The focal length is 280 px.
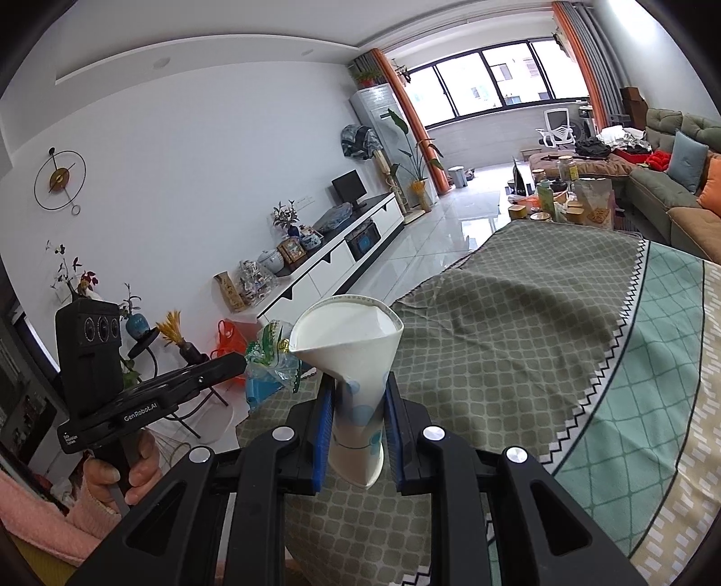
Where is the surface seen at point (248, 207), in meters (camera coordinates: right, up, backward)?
(-0.761, 0.739, -1.768)

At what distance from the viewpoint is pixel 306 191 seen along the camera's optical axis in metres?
2.190

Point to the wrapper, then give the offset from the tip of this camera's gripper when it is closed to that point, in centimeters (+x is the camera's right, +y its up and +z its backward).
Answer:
(270, 356), offset (-7.5, -0.3, -10.1)

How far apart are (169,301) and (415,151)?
2932mm

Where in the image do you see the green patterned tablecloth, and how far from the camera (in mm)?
(518, 325), 199 mm

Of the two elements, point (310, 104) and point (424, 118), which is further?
point (424, 118)

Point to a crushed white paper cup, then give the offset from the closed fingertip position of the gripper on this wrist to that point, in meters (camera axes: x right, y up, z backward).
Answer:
(356,347), offset (-0.001, 0.023, 0.031)

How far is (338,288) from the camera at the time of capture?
1.975 metres

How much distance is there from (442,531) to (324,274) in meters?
1.876

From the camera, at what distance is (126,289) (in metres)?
1.041

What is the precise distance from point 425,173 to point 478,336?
10.743 ft

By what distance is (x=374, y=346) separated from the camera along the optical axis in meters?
0.100

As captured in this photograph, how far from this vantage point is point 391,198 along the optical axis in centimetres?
260.1

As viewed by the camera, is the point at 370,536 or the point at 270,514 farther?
the point at 370,536

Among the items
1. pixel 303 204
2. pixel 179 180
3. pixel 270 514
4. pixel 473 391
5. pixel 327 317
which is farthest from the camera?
pixel 303 204

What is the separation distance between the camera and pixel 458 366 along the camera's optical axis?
0.190 m

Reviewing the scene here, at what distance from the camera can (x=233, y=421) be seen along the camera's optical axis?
1.319m

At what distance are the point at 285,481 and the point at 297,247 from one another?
1927mm

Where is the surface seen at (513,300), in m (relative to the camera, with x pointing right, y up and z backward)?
(0.138, 0.009, -0.215)

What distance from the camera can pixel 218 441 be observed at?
1.234m
